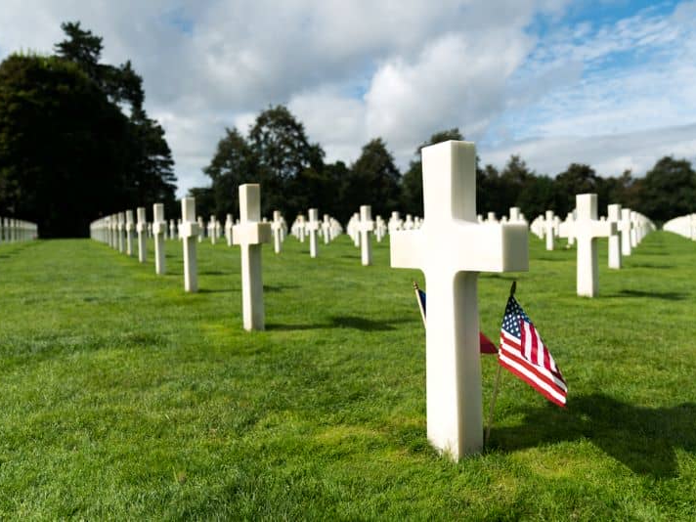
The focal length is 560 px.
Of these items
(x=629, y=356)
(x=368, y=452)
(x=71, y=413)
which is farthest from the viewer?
(x=629, y=356)

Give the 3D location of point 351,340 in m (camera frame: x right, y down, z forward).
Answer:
(0.03, 0.80, 5.68)

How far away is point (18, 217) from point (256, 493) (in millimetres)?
45882

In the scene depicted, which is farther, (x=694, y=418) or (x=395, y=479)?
(x=694, y=418)

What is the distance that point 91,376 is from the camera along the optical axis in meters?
4.55

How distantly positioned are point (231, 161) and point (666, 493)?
59.4m

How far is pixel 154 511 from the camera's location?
2.51m

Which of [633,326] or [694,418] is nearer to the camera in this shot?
[694,418]

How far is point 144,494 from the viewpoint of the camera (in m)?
2.65

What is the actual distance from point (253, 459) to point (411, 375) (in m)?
1.78

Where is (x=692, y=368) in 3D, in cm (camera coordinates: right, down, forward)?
(279, 87, 456)

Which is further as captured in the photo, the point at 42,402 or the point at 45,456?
the point at 42,402

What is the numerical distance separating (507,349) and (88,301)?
286 inches

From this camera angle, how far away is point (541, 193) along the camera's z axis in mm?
66898

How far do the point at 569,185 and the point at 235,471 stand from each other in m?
75.2

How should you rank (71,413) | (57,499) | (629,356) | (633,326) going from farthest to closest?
1. (633,326)
2. (629,356)
3. (71,413)
4. (57,499)

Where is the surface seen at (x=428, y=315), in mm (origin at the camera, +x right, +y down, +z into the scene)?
(449, 302, 3146)

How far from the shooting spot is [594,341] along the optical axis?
5512mm

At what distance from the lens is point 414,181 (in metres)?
68.5

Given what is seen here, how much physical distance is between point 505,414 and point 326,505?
1.59m

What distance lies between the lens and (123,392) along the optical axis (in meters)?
4.15

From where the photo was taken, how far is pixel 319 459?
3.02 metres

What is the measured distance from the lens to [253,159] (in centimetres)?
5695
